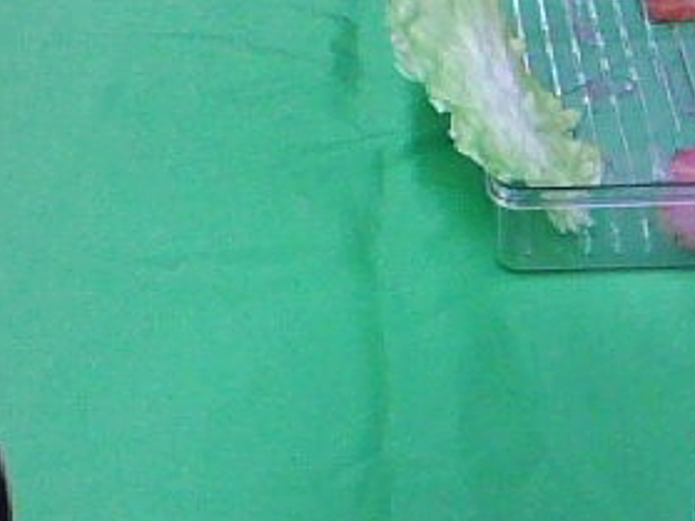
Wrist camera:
Please tell me the depth of the surface at 245,258 as seen from the camera. Answer in cm. Format: JSON -> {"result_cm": 45.7}
Does the surface at 359,105 lie beyond 100 centimeters of the camera? Format: JSON -> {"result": false}
Work out how far the surface at 663,444 is from the surface at 205,300. Answer in cm. Format: JSON -> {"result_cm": 16.6}
Where along the depth axis is the surface at 504,350, counting from the camera in cm? Format: JSON -> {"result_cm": 42.7}
distance from camera to the surface at 205,484 in cm? Format: JSON -> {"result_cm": 39.9}
